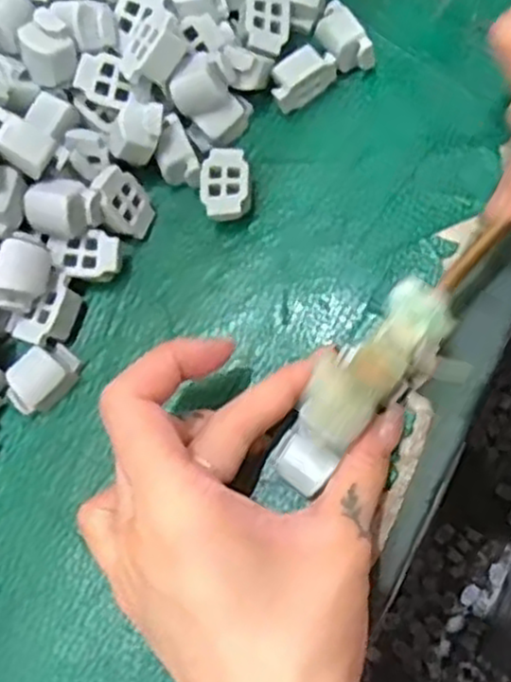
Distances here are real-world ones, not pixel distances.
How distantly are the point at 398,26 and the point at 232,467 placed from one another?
0.639 ft

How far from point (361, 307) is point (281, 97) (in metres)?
0.09

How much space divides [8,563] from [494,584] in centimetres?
82.3

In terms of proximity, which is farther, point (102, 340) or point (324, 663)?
point (102, 340)

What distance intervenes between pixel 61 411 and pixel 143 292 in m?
0.05

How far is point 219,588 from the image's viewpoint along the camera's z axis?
0.693ft

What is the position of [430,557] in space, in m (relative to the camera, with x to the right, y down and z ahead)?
(0.227, 0.280, 0.968)

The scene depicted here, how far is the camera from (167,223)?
0.30 metres

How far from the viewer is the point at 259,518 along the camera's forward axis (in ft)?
0.74

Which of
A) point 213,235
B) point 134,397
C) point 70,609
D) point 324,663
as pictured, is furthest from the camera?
point 213,235

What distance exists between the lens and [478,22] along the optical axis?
0.997 ft

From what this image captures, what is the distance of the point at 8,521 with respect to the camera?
28.4cm

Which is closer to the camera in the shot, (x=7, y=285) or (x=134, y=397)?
(x=134, y=397)

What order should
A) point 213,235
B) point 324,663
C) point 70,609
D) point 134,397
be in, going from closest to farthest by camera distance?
point 324,663 → point 134,397 → point 70,609 → point 213,235

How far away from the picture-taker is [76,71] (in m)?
0.29

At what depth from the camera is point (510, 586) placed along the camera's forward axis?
0.95 metres

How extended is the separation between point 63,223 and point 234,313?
6.8cm

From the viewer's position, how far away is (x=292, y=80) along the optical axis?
0.966 ft

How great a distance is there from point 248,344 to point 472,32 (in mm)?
157

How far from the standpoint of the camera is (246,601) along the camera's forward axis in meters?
0.21

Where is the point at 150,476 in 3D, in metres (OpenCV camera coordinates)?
(-0.029, 0.038, 0.219)

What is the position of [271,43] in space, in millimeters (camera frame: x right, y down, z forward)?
(7, -118, 301)

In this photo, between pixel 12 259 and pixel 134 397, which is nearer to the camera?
pixel 134 397
